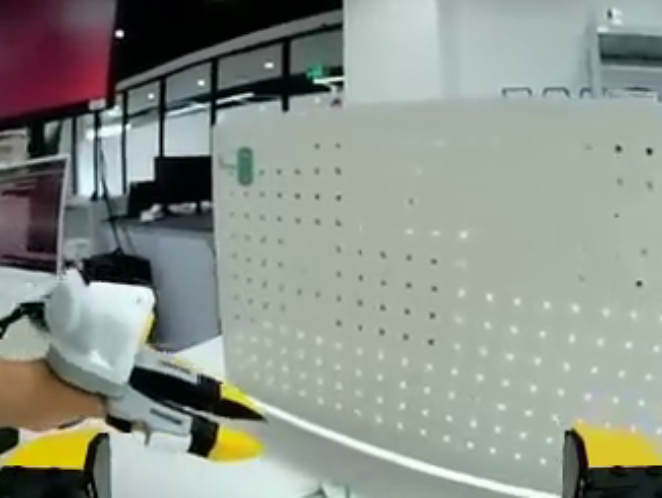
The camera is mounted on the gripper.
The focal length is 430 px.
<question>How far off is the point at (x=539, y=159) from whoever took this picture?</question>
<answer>about 30.5 centimetres</answer>
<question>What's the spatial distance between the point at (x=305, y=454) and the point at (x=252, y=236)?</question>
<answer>about 25.9 centimetres</answer>
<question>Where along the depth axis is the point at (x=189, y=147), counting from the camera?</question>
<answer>about 453.7 centimetres</answer>
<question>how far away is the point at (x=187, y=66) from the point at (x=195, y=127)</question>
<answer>about 88.3 centimetres</answer>
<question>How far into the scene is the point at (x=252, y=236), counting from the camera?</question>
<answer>about 49.7 centimetres</answer>
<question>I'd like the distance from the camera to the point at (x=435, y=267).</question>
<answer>about 37.2 centimetres</answer>
